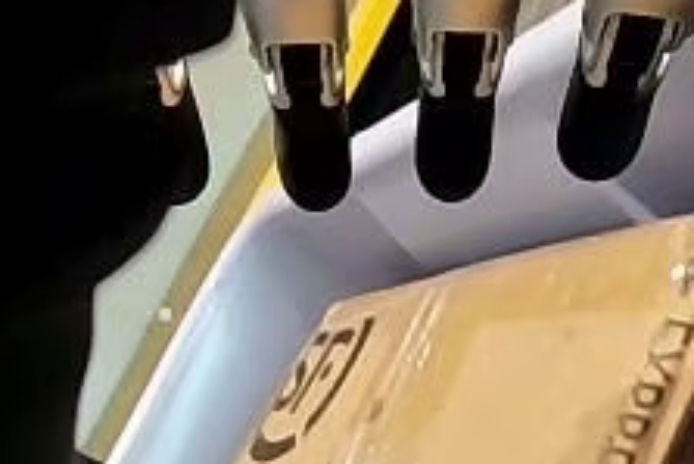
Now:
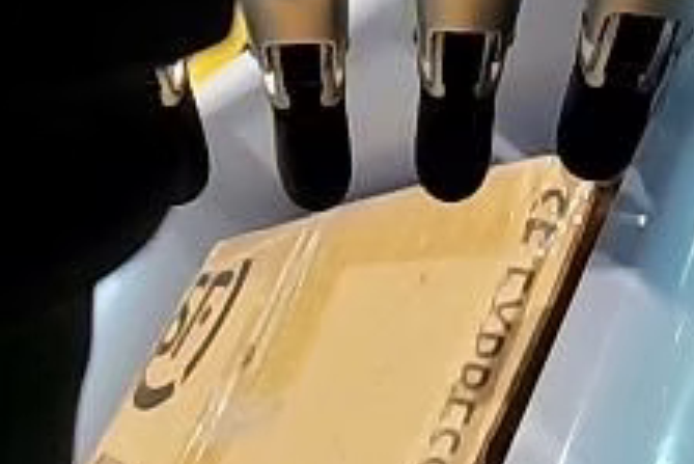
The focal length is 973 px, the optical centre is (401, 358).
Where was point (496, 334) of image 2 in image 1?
[655, 385]
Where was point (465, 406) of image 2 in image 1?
[625, 455]
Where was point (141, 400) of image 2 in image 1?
[259, 452]
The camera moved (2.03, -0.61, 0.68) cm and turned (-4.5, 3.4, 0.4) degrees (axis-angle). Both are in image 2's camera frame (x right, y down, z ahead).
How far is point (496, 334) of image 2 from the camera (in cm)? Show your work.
Match in image 1: (655, 385)
Lens distortion: small
Corrected for the turn = (655, 385) rotated by (4.5, -3.4, -0.4) degrees = (594, 307)
Parallax in x = 594 − 496 = 98 px
Pixels from centre = 594 − 401 = 193 px
Depth = (focal length × move right − pixels from centre × move ahead) ÷ parallax = (973 × 2.03 − 193 × 0.68) ÷ 98 = (1975.19 − 131.24) ÷ 98 = 1843.95 ÷ 98 = 18.8 cm
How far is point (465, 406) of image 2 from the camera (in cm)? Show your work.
Match in image 1: (625, 455)
Lens distortion: small
Corrected for the turn = (625, 455) rotated by (4.5, -3.4, -0.4) degrees = (564, 376)
Parallax in x = 564 − 465 = 99 px
Pixels from centre = 564 − 401 = 163 px
Depth = (focal length × move right − pixels from centre × move ahead) ÷ parallax = (973 × 2.03 − 163 × 0.68) ÷ 99 = (1975.19 − 110.84) ÷ 99 = 1864.35 ÷ 99 = 18.8 cm
